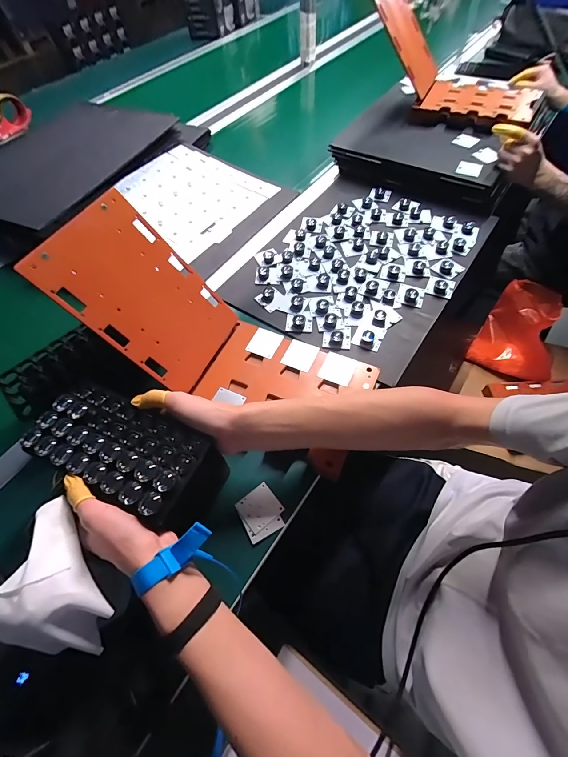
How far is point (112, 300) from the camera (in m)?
0.449
